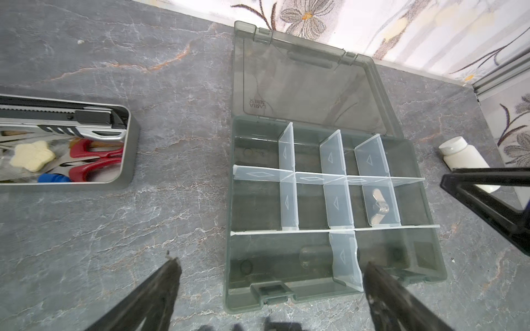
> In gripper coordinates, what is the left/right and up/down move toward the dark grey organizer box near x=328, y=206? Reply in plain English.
Move 8.6 centimetres to the right and 8.5 centimetres down.
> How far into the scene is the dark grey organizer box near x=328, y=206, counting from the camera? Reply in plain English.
Looks like 26.9 centimetres.
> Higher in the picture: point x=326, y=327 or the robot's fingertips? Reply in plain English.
The robot's fingertips are higher in the picture.
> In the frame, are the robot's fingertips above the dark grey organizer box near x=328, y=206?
No.
